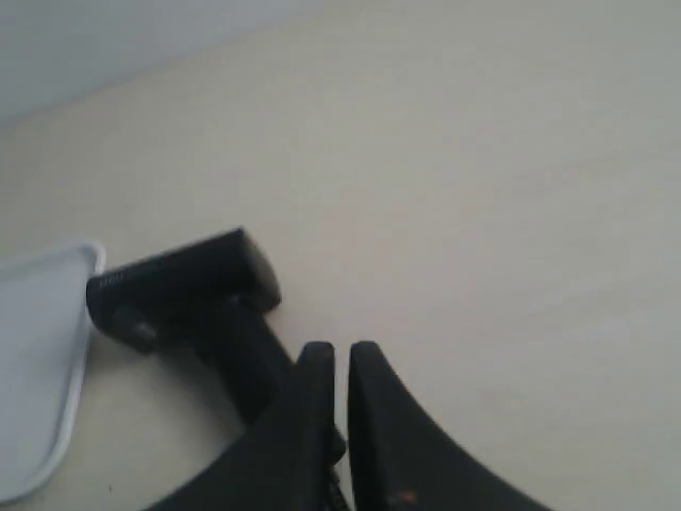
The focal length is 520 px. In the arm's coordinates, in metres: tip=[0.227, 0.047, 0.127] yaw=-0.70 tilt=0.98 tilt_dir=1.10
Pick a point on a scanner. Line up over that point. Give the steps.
Scanner: at (181, 287)
Going straight down, the gripper lands at: (447, 488)
Gap right in the image ≈ -0.129 m
Gap up in the image ≈ 0.099 m
Image right, in the arm's axes = (cos(yaw), sin(yaw)) = (cos(-0.70), sin(-0.70)) = (0.765, -0.644)
Image up, in the arm's axes = (-sin(yaw), cos(yaw)) = (0.644, 0.765)
Move = gap right * image right + gap up * image up = -0.129 * (0.765, -0.644) + 0.099 * (0.644, 0.765) = (-0.035, 0.159) m
New position = tip + move = (0.227, 0.047) + (-0.035, 0.159) = (0.192, 0.206) m
Length of the move = sqrt((-0.035)^2 + 0.159^2) = 0.163 m
Lined up already (within 0.02 m)? 0.163 >= 0.02, so no
